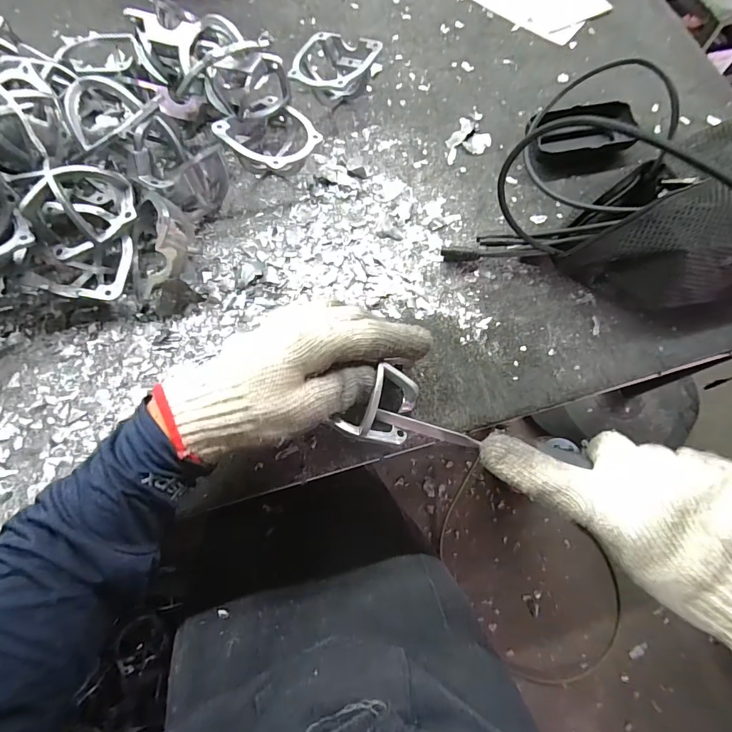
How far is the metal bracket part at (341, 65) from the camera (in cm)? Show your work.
Endpoints: (363, 38), (332, 107)
True span ≈ 8.1 cm
Apparent span = √((363 − 332)² + (107 − 38)²) = 76 px
Focal length ≈ 410 px
Depth = focal length × true span / apparent span = 410 × 8.1 / 76 = 43.7 cm
